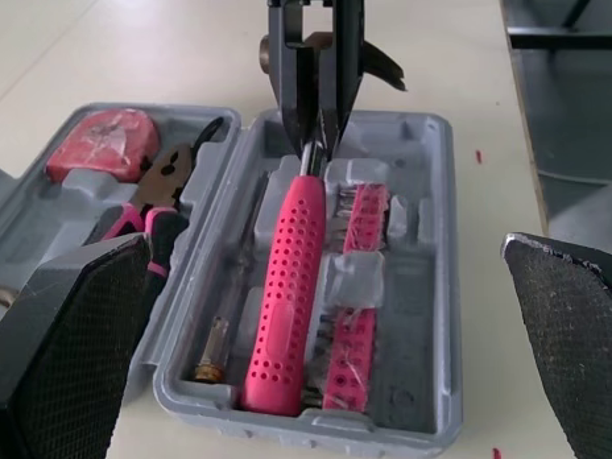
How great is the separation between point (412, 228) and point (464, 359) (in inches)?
2.71

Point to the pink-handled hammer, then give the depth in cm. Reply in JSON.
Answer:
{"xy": [286, 277], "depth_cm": 21.9}

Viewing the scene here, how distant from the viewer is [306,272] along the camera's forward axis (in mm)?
221

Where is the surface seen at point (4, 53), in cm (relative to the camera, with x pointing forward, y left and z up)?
(44.3, 27.1, 15.8)

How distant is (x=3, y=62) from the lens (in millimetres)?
432

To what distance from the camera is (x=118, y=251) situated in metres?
0.09

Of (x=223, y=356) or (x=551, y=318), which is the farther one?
(x=223, y=356)

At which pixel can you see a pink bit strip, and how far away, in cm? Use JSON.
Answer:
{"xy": [351, 355], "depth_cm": 21.2}

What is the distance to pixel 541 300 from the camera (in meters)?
0.09

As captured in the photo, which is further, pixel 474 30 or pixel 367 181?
pixel 474 30

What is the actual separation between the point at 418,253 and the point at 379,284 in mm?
33

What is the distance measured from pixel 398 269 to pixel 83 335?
0.19 meters

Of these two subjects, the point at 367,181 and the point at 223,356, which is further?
the point at 367,181

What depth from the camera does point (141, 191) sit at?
0.29 metres

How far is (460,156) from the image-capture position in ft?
1.04

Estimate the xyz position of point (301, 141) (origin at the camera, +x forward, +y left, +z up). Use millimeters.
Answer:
(235, 2, 40)

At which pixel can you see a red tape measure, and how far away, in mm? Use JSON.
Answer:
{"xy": [107, 139], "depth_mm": 310}

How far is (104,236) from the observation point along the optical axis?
0.26 metres

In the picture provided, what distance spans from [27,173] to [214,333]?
0.16 meters

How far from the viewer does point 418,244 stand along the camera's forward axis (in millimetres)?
254
